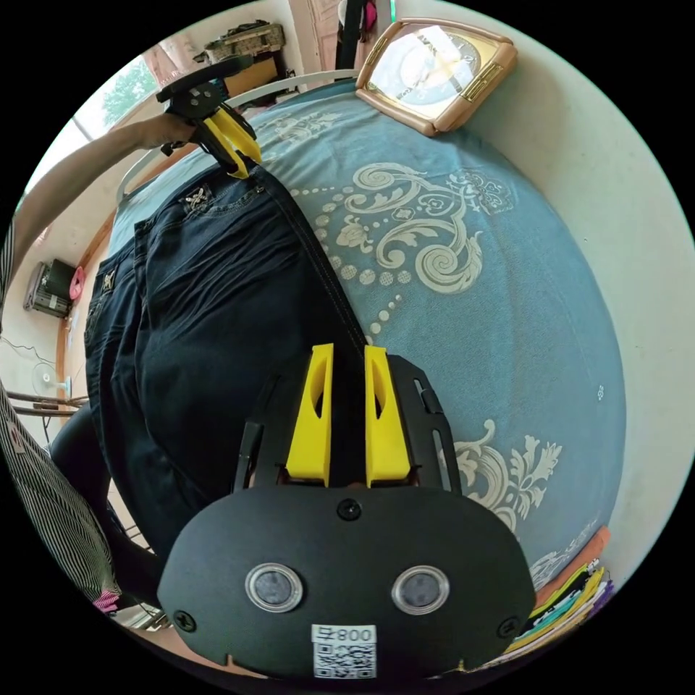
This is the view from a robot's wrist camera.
**So how far away from us is the point at (343,337) in this picture (m)? Roughly is fine.**
0.21

**The point at (304,177) further away than the point at (222,297)?**
yes

**Can you tell how far the point at (224,294) is from the camera (m)? Roughly is fine.**
0.22

**distance camera the dark denim pants at pixel (217,304)
(Unit: m) Roughly is fine.**
0.22

**Check: the point at (464,194) nearer than 0.18 m to camera?**
no

**Camera distance of the point at (366,258) (m)? Roughly is fine.**
0.23

**Calculate the distance from the dark denim pants at pixel (217,304) to the point at (366,258). (Unit: m) Roughly is fine.**
0.19

